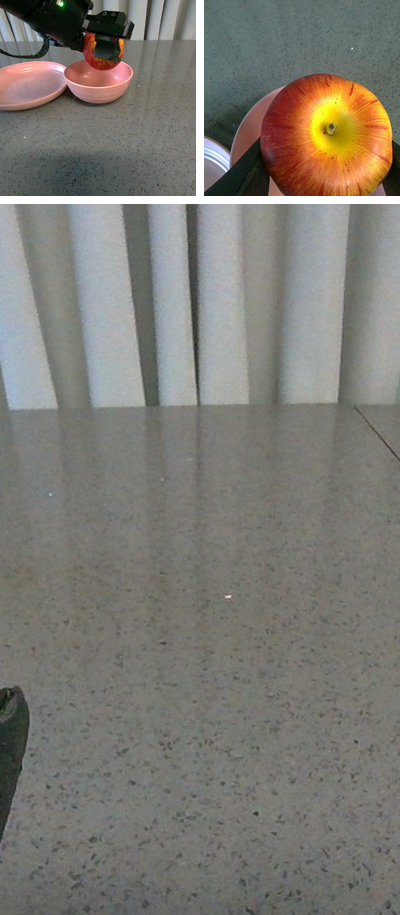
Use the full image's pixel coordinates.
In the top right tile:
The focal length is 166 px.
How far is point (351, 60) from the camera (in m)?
0.25
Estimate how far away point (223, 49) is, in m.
0.26
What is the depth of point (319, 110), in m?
0.08
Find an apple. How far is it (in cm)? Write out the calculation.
Pixel: (326, 136)
Endpoints: (260, 135), (391, 135)
Apparent size = 391 − 260 = 131 px
True size ≈ 6.1 cm
Depth = focal length × true size / apparent size = 166 × 6.1 / 131 = 7.7 cm
